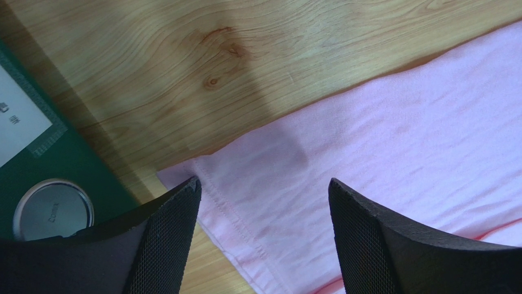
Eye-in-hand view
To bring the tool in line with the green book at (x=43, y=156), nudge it left.
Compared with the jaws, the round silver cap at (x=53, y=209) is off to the left.
